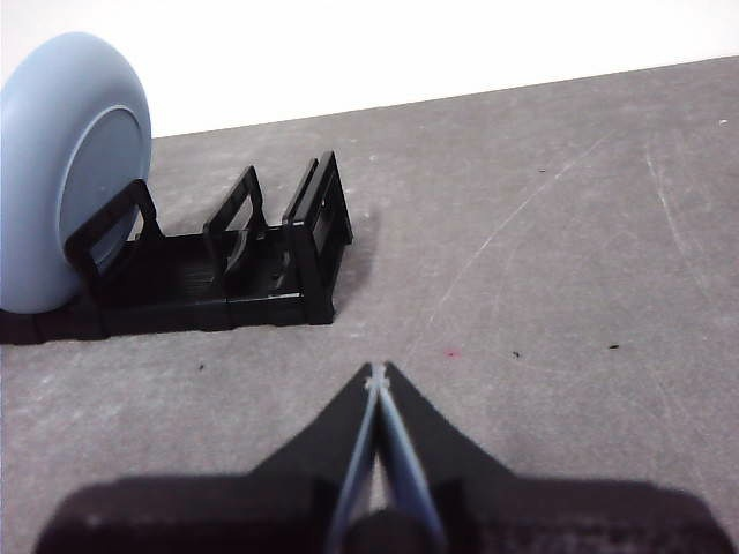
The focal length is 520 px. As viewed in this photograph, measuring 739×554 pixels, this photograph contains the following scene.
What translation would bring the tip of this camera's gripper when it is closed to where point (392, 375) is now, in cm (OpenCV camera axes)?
(0.3, -0.2, -0.9)

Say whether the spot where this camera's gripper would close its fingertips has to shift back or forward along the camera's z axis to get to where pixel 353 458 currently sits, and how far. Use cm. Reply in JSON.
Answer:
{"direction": "back", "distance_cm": 4.8}

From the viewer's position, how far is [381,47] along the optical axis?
0.720 meters

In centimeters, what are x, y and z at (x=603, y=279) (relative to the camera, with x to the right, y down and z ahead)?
(14.7, 0.3, 34.3)

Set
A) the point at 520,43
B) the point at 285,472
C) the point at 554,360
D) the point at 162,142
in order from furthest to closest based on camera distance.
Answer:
the point at 162,142, the point at 520,43, the point at 554,360, the point at 285,472

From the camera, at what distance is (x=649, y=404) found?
0.844 feet

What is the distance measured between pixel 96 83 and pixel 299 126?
1.401ft

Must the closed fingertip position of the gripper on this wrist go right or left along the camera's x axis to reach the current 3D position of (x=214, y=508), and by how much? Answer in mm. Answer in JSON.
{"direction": "left", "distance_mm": 17}

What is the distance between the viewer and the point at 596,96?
64.2 centimetres

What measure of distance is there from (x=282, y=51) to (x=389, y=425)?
2.393 ft

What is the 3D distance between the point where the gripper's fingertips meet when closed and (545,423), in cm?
15.6

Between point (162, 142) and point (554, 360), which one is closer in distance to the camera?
point (554, 360)

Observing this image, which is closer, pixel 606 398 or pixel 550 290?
pixel 606 398

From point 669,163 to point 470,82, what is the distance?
1.142 ft

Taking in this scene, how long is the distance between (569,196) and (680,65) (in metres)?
0.406

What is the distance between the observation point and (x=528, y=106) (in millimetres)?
650

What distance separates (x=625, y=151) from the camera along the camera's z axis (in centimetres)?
49.8

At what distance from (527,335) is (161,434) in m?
0.217

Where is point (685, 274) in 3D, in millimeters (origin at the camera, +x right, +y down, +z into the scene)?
(195, -1, 334)

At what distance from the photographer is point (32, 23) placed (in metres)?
0.725

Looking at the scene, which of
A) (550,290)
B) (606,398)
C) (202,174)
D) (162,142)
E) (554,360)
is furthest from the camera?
(162,142)

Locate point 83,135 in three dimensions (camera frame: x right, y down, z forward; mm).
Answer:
(-182, -86, 322)

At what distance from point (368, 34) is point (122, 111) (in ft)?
1.446

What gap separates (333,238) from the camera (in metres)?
0.398

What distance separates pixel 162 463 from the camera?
27.4 centimetres

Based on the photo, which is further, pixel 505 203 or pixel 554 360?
pixel 505 203

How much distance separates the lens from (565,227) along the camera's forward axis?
404mm
